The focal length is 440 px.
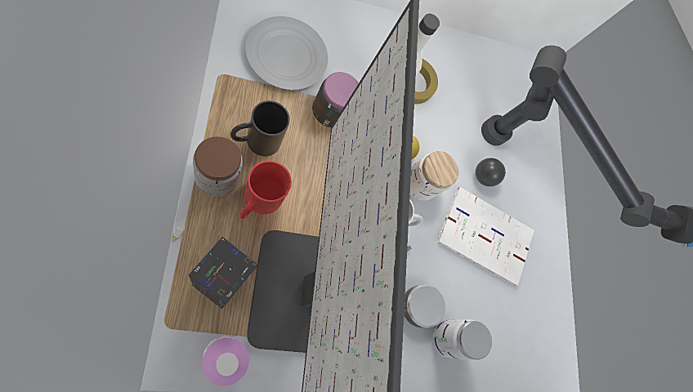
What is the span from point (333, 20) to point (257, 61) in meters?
0.225

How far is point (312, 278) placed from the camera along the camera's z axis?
77.2 centimetres

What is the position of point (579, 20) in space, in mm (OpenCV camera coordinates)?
(575, -432, 1086)

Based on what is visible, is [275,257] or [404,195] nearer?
[404,195]

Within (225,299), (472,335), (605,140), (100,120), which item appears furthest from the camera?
(100,120)

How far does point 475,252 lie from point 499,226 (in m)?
0.094

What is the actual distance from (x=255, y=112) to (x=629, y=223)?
0.822 m

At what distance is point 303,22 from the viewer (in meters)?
0.999

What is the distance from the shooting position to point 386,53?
534 mm

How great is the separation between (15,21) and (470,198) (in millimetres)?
1865

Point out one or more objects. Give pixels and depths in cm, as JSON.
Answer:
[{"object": "can", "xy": [424, 306], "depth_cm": 87.8}, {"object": "jar", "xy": [462, 339], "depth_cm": 80.5}]

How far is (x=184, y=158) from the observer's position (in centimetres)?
177.2

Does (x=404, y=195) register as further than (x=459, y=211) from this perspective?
No

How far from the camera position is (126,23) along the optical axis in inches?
73.00

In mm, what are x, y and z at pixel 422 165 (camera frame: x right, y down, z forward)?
(156, -62, 899)

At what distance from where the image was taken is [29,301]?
1491 mm

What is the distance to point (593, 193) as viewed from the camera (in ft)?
7.699

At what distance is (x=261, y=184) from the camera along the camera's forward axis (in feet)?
2.888
